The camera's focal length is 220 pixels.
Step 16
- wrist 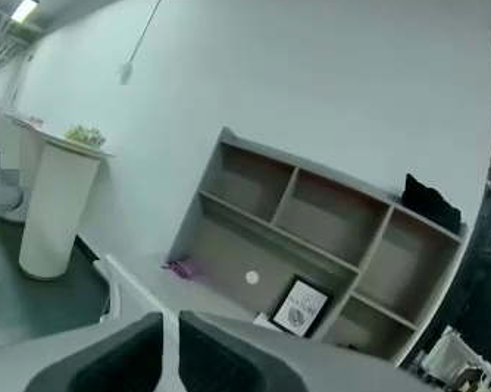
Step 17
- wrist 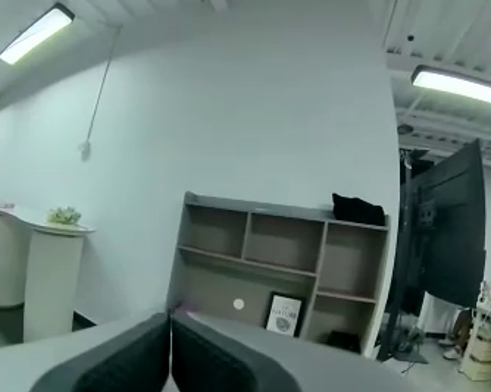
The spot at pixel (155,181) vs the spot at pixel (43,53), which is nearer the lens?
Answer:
The spot at pixel (155,181).
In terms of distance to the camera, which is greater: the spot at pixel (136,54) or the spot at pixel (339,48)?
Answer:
The spot at pixel (136,54).
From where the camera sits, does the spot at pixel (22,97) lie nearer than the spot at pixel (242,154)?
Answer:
No.
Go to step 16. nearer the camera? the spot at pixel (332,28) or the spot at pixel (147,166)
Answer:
The spot at pixel (332,28).
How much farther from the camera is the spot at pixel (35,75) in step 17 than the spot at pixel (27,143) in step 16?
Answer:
34.9 in.
